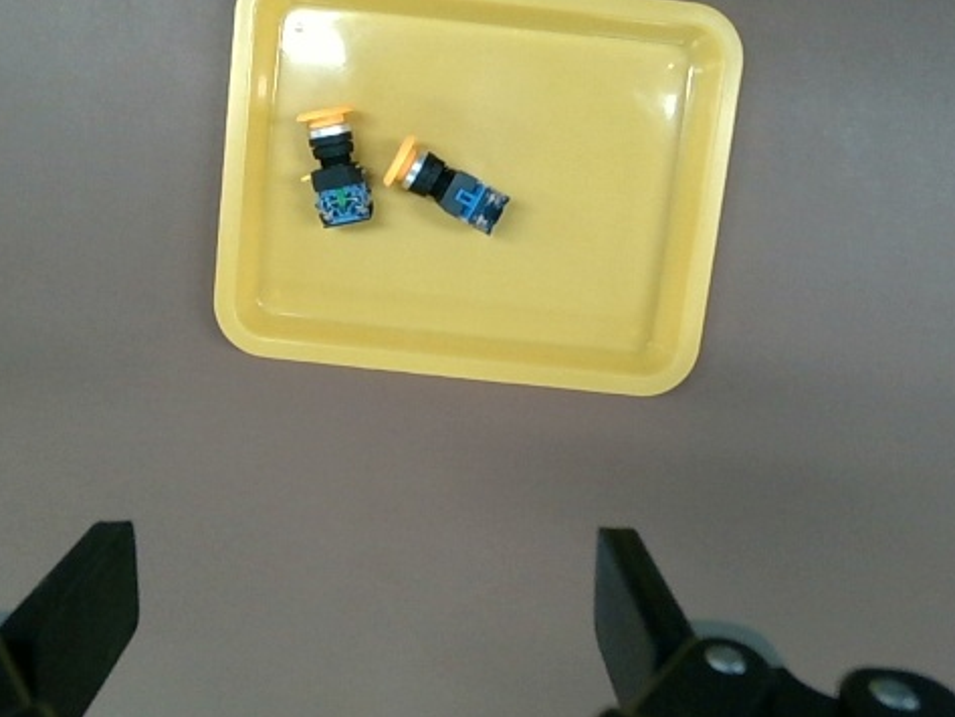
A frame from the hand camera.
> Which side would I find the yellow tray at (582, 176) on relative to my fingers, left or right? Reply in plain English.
To line up with the yellow tray at (582, 176), the gripper must shift right.
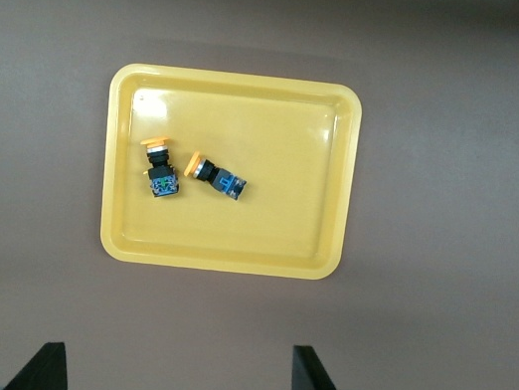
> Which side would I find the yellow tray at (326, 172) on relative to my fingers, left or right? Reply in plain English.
To line up with the yellow tray at (326, 172), the gripper must shift right.
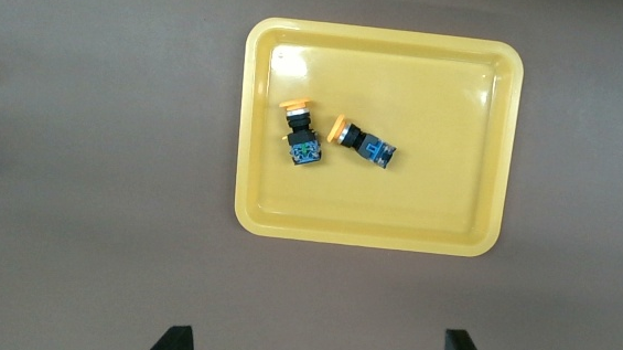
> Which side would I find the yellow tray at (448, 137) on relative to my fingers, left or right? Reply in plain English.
To line up with the yellow tray at (448, 137), the gripper must shift right.
